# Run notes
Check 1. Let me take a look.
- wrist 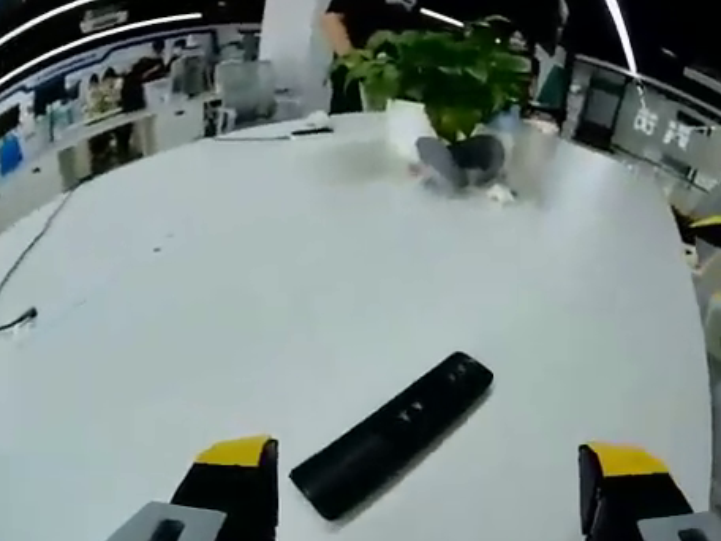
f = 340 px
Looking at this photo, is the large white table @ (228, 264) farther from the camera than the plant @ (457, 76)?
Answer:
no
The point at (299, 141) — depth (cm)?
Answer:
about 77.5 centimetres
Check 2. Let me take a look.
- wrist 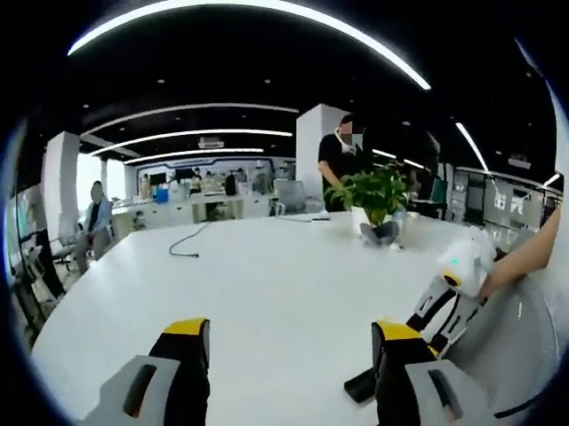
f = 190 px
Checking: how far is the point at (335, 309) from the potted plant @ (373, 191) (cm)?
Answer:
about 54.8 centimetres
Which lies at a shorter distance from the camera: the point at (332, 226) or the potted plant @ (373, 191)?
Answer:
the potted plant @ (373, 191)
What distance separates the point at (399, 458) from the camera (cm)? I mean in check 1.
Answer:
about 17.1 centimetres
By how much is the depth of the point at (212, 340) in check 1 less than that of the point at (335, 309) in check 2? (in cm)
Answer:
8.1 centimetres
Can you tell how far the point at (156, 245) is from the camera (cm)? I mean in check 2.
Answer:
about 64.9 centimetres
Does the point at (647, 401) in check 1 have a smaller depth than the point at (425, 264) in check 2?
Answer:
yes
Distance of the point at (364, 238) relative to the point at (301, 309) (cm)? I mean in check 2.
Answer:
about 47.4 centimetres
